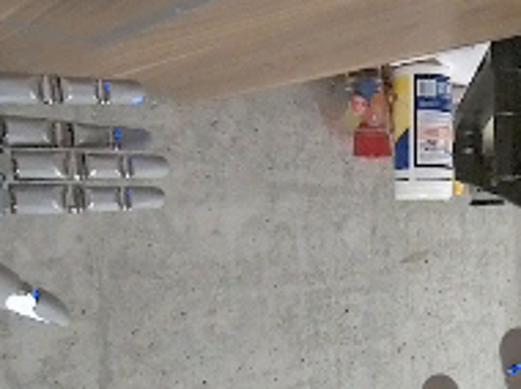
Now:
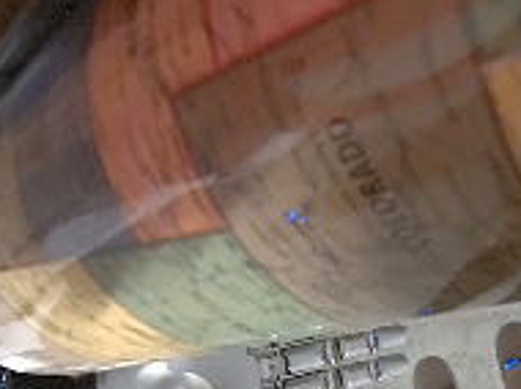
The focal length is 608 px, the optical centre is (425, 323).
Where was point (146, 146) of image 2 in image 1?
out of view
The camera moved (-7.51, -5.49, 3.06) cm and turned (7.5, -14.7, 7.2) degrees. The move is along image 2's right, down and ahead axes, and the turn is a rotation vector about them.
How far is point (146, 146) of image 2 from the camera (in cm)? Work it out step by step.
Same point in image 1: out of view, so can't triangulate
Depth by eye ≈ 11.6 cm
